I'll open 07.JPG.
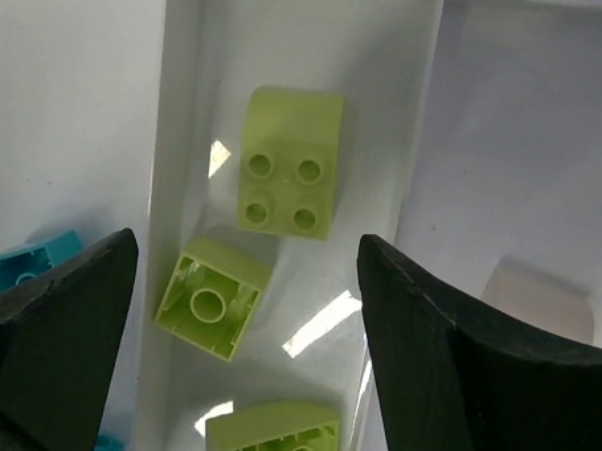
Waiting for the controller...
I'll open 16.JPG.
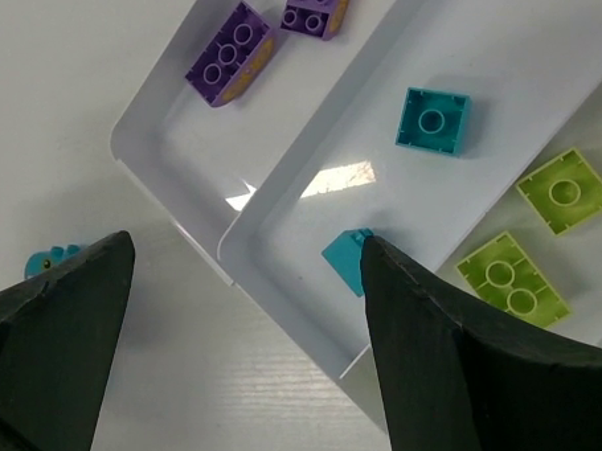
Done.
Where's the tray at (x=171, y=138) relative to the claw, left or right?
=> Left.
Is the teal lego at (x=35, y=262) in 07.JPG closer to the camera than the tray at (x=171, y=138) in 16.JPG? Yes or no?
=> Yes.
